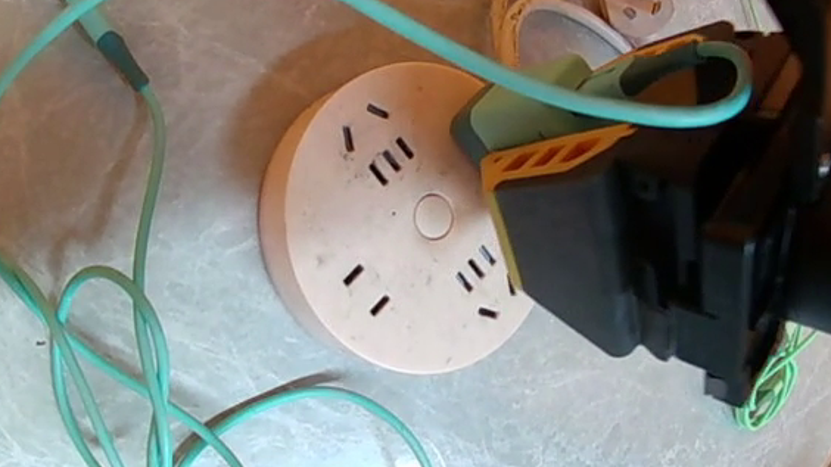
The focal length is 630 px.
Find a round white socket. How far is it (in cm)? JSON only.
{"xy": [382, 255], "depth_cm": 18.7}
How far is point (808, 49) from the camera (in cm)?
9.6
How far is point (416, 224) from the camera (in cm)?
19.4
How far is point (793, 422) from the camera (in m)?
0.363
